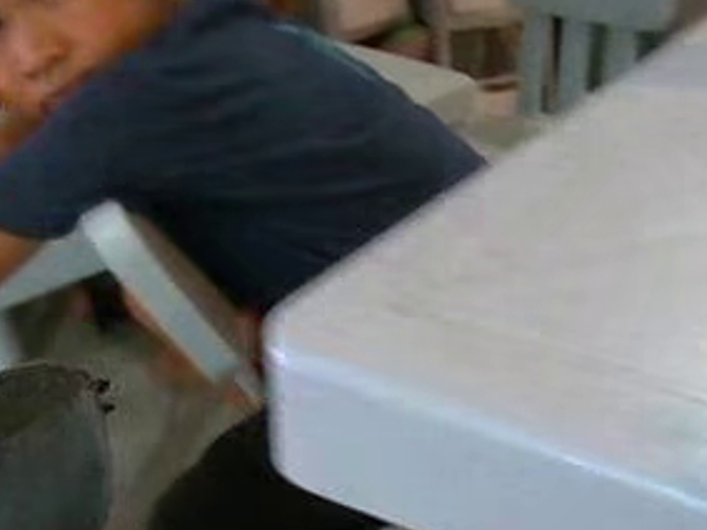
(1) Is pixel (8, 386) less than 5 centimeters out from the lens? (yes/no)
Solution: no
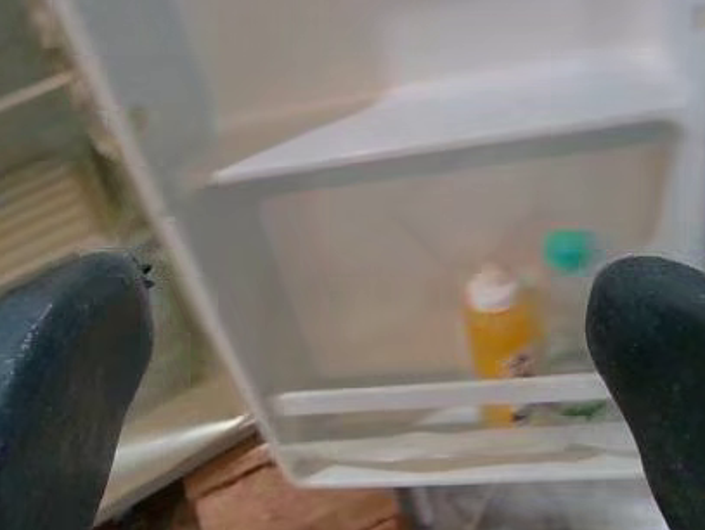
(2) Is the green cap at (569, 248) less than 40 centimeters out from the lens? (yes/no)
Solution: no
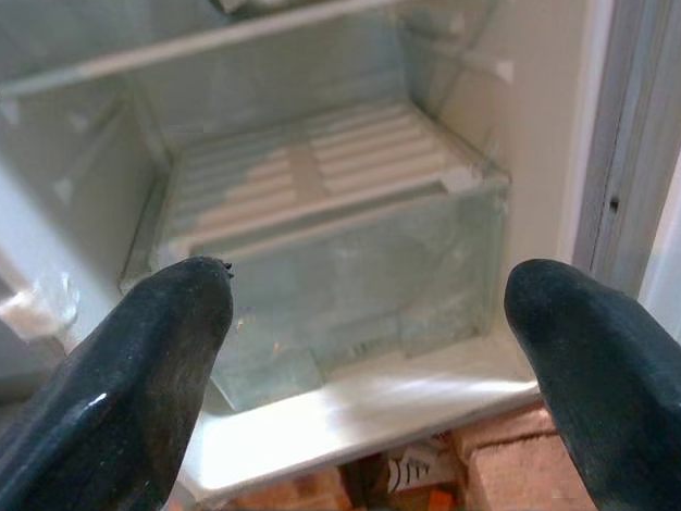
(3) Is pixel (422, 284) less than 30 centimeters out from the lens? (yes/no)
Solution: no
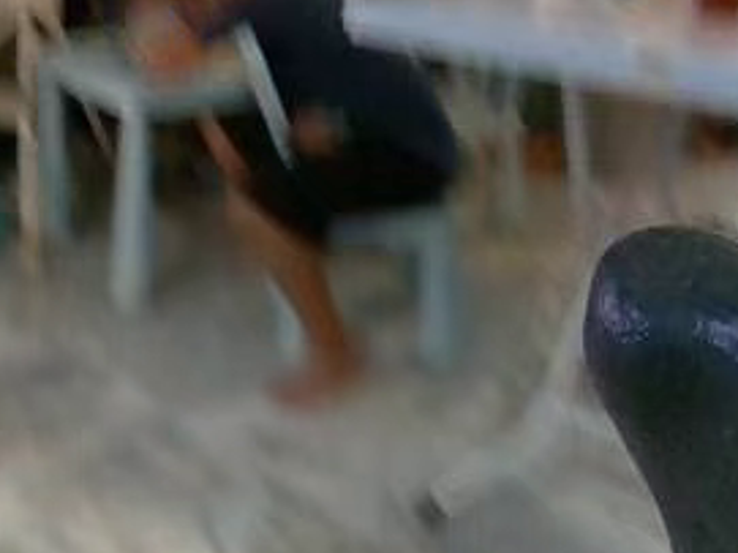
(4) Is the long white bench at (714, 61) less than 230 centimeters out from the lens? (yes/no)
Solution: yes
